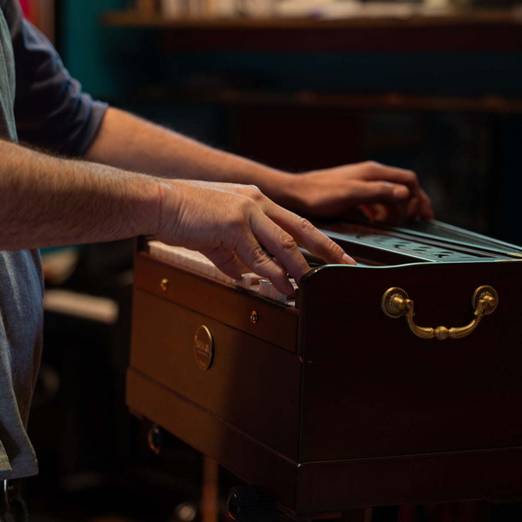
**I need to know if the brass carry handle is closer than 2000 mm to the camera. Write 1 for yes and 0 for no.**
1

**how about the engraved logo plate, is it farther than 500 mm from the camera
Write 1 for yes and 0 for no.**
1

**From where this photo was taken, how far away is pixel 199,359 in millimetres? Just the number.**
1162

